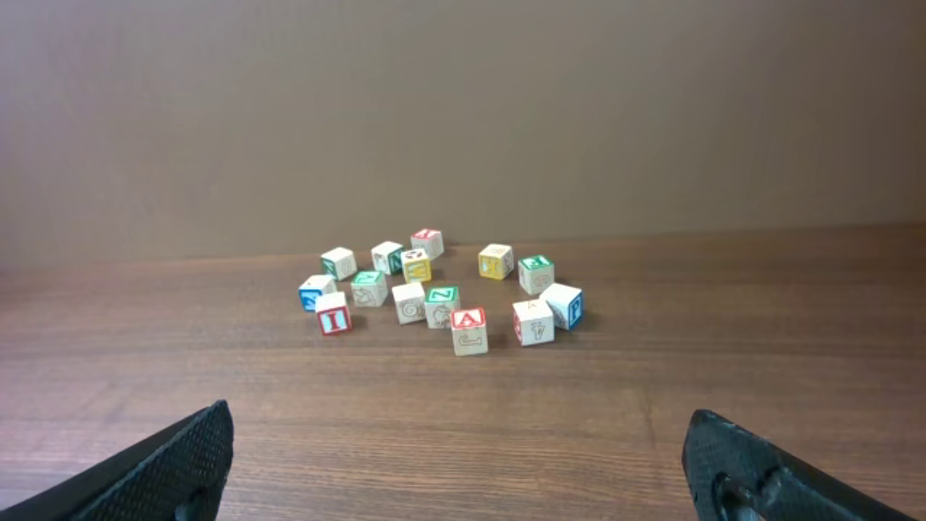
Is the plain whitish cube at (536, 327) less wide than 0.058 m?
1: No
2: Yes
2
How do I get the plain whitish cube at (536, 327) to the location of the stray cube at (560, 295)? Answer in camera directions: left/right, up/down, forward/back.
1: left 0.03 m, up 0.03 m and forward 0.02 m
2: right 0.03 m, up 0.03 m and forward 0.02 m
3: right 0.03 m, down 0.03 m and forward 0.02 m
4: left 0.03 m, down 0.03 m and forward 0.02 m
2
